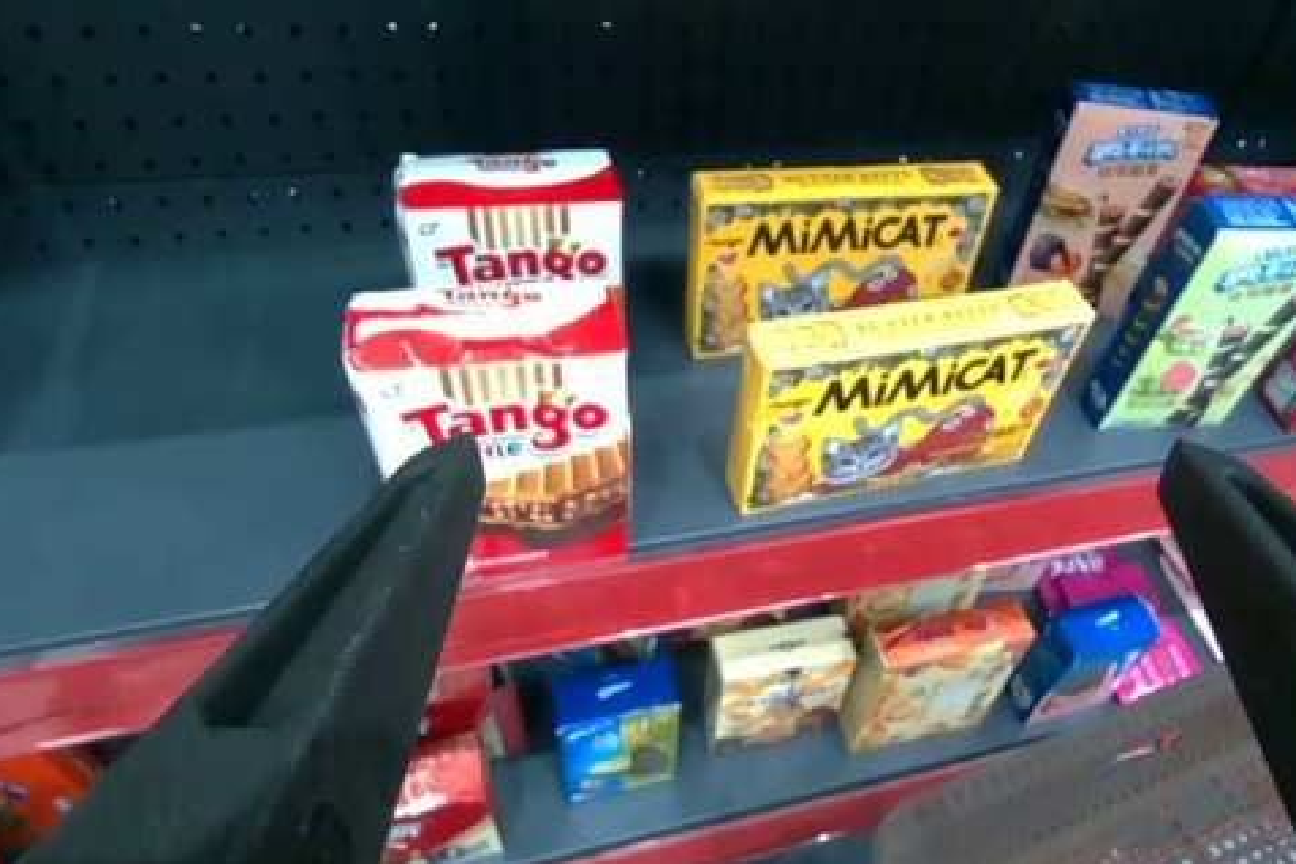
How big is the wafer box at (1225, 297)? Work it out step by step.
Actual size ≈ 14.8 cm
Opposite edges: (1139, 426), (1290, 200)
Size in pixels = √((1290 − 1139)² + (426 − 200)²) = 272 px
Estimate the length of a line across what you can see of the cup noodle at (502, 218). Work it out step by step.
Actual size ≈ 9.9 cm
Opposite edges: (398, 220), (621, 216)
Size in pixels = √((621 − 398)² + (220 − 216)²) = 223 px
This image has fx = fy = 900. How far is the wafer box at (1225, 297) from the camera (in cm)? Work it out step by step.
Depth = focal length × actual size / size in pixels = 900 × 14.8 / 272 = 49.0 cm
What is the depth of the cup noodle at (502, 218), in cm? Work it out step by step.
Depth = focal length × actual size / size in pixels = 900 × 9.9 / 223 = 40.0 cm
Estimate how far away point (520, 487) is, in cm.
38.4
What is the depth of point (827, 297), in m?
0.545
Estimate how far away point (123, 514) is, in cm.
43.8
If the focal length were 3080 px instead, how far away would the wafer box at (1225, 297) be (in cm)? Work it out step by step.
Depth = focal length × actual size / size in pixels = 3080 × 14.8 / 272 = 167.6 cm
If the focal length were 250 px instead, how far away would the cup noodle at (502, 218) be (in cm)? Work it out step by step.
Depth = focal length × actual size / size in pixels = 250 × 9.9 / 223 = 11.1 cm
